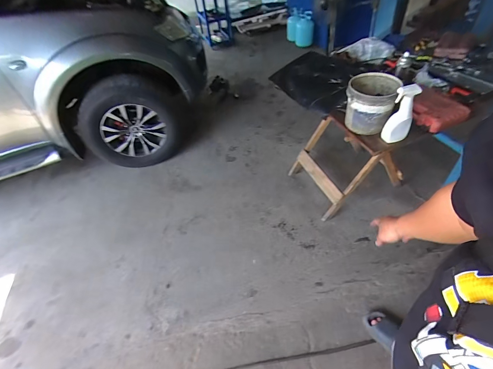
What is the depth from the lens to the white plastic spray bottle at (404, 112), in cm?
102.4
